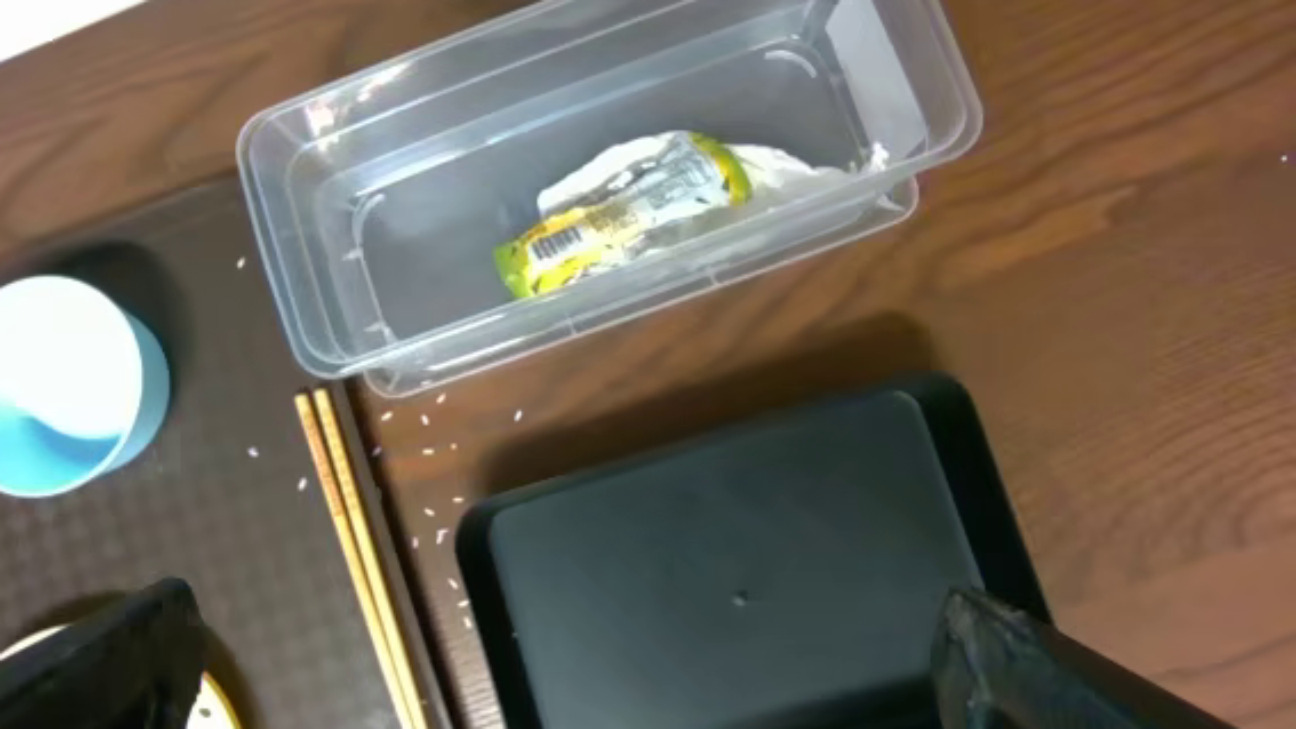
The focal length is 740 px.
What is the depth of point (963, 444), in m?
0.38
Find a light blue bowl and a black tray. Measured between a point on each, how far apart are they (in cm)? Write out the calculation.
Light blue bowl: at (53, 369), depth ≈ 43.8 cm
Black tray: at (3, 565), depth ≈ 43.9 cm
Difference in the image plane ≈ 12.1 cm
Depth difference = 43.9 - 43.8 = 0.1 cm
Total distance = sqrt(difference in the image plane^2 + depth difference^2) = sqrt(12.1^2 + 0.1^2) = 12.1 cm
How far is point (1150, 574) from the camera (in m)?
0.38
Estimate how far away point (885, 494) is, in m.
0.40
